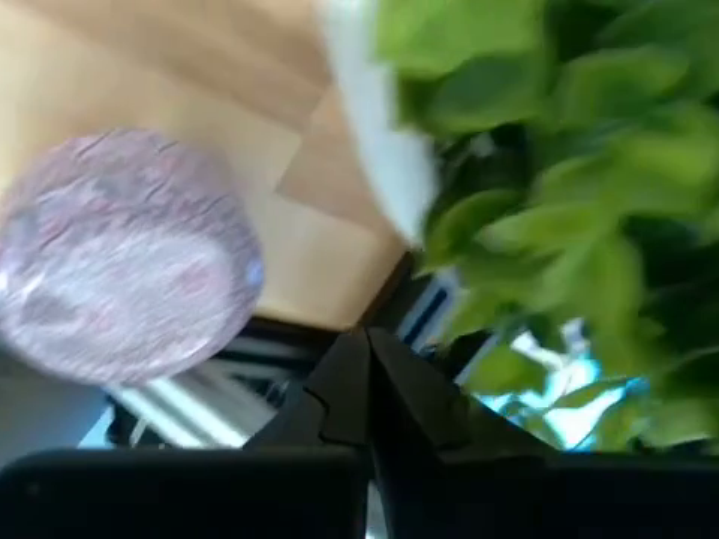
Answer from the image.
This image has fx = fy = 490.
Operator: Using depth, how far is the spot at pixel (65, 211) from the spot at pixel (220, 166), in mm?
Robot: 55 mm
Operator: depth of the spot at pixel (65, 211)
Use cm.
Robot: 9.4 cm
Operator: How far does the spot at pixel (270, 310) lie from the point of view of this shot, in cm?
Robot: 18.6 cm
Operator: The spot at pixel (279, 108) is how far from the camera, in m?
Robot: 0.141 m
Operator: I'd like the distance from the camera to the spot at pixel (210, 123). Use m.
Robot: 0.134 m
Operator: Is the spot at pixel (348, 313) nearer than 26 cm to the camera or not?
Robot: yes
